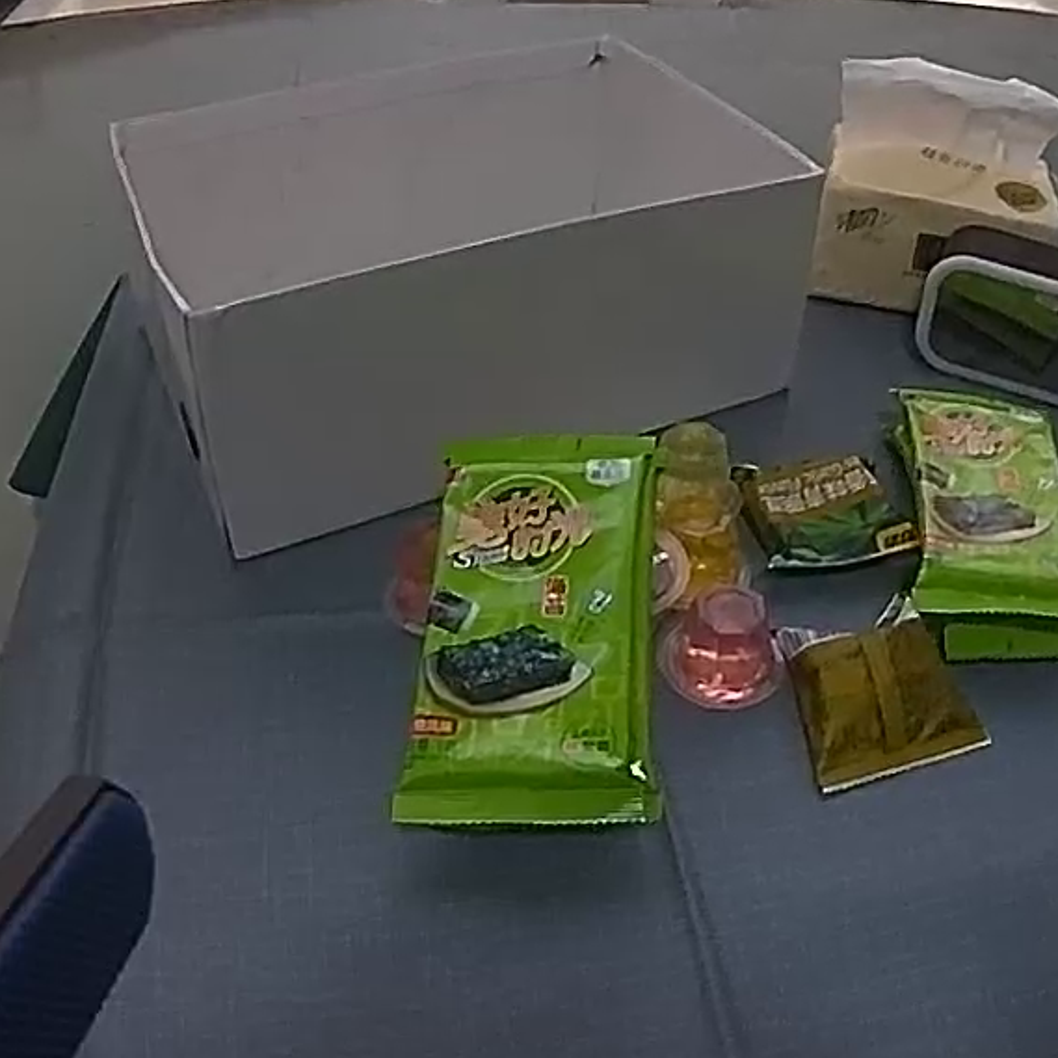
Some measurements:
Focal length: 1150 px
Prompt: If you read the photo like a line of English text, does the black-framed clock come after or before the middle?
Options: before | after
Response: after

Prompt: Between saying the small dark green packet at [824, 506] is on the photo's right and saying it is on the photo's left, which is the mistake, the first or the second?
Options: the second | the first
Response: the second

Prompt: Would turning the camera right swing it away from or toward the black-framed clock?
Options: toward | away from
Response: toward

